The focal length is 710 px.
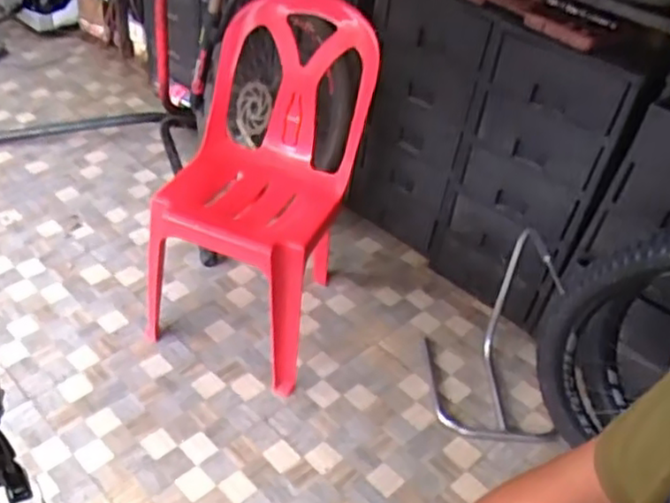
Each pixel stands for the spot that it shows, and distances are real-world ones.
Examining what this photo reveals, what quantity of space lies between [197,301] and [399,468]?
2.357ft

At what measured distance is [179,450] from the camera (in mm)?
1577

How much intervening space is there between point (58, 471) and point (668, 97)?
4.973 ft

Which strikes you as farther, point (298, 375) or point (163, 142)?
point (163, 142)

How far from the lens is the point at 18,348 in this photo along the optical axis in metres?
1.756

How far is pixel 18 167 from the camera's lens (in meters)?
2.342

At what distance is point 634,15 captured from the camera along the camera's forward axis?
1.550m

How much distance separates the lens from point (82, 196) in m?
2.213

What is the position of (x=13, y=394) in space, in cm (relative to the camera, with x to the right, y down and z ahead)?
(-79.1, 35.3, 166.1)

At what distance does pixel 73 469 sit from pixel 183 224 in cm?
59.7

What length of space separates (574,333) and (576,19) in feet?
2.307

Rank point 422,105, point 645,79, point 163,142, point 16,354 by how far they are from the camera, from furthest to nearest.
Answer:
point 163,142 > point 422,105 > point 16,354 > point 645,79

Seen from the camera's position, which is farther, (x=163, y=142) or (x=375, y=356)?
(x=163, y=142)

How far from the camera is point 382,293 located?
2095mm

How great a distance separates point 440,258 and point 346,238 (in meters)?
0.321

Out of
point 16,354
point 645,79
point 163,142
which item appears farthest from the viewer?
point 163,142

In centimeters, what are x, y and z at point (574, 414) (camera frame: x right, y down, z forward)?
(52.8, 36.6, 163.6)

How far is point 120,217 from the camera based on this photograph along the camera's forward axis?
7.227 feet

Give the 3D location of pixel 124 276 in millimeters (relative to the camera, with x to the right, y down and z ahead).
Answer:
(-625, 74, 2046)

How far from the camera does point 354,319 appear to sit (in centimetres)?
200.4

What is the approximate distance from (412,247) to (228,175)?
80.0cm

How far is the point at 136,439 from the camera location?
5.215 feet

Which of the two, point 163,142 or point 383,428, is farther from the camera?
point 163,142
